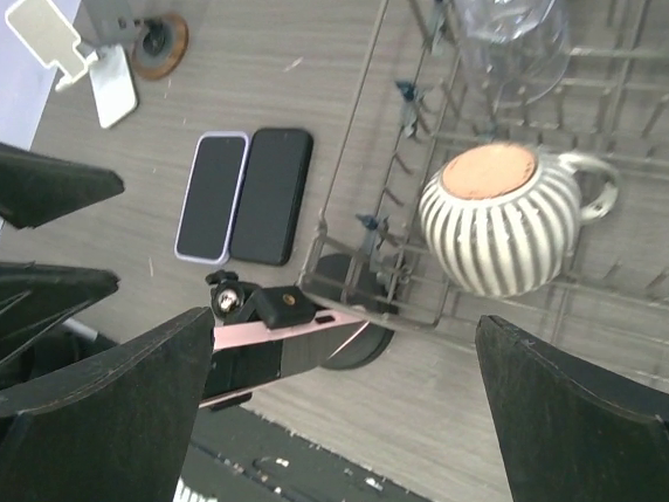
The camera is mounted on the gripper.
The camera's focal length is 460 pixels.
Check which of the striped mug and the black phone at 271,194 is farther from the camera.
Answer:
The black phone
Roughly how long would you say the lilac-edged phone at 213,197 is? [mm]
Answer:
150 mm
